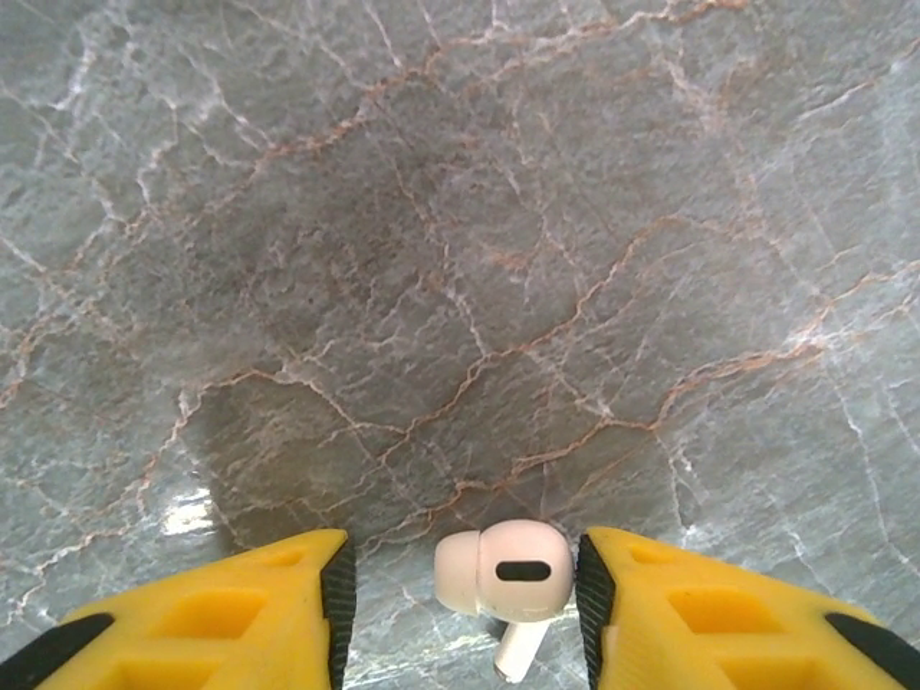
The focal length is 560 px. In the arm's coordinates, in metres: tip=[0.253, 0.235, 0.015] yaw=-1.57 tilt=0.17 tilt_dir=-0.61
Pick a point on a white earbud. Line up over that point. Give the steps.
White earbud: pixel (503, 571)
Going straight down, the gripper lands at: (468, 551)
Error right in the image ≈ 0.005 m
Error up in the image ≈ 0.003 m
Image right, in the arm's axes = (cos(yaw), sin(yaw)) = (cos(-1.57), sin(-1.57)) = (0.001, -1.000)
Image up, in the arm's axes = (-sin(yaw), cos(yaw)) = (1.000, 0.001)
Move = error right × image right + error up × image up = 0.005 × (0.001, -1.000) + 0.003 × (1.000, 0.001) = (0.003, -0.005) m
Goal = tip + move = (0.253, 0.235) + (0.003, -0.005) = (0.256, 0.230) m
Distance to move = √(0.003² + (-0.005)²) = 0.006 m
Lined up before the move (within 0.02 m)? 0.006 < 0.02, so yes
